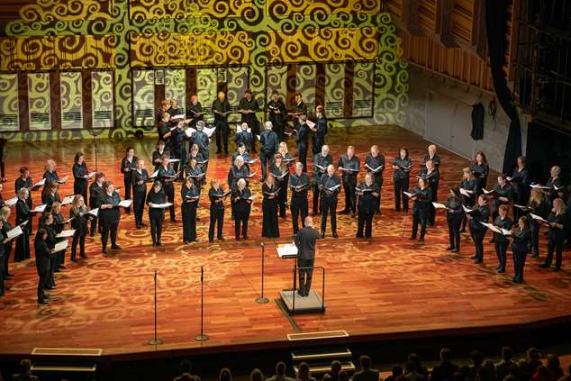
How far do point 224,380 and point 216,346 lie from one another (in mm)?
2750

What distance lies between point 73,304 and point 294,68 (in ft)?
40.0

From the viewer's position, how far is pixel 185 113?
2321 cm

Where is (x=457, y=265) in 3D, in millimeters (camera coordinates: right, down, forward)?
(2702, 1177, 16480)

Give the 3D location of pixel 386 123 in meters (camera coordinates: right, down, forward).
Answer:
(2.58, -1.70, 26.67)

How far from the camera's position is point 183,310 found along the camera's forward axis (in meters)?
14.4

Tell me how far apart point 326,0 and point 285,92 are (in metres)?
2.42

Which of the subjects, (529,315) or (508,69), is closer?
(529,315)

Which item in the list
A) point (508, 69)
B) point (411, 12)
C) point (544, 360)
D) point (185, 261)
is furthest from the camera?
point (411, 12)

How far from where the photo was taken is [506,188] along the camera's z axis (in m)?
17.4

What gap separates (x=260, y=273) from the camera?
15.8m

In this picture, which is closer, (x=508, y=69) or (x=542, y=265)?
(x=542, y=265)

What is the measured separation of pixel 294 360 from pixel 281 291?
1823 millimetres

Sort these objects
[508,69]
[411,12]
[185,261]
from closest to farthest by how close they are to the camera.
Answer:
1. [185,261]
2. [508,69]
3. [411,12]

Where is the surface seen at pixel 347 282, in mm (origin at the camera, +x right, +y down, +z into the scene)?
(919, 1368, 15603)

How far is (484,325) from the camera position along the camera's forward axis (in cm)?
1406

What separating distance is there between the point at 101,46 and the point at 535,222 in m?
11.5

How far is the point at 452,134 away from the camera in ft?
78.7

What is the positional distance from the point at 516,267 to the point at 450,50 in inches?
358

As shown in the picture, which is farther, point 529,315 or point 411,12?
point 411,12

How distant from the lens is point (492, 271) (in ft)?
53.2

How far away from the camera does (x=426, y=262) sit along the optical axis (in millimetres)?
16593

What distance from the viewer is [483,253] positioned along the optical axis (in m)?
16.8
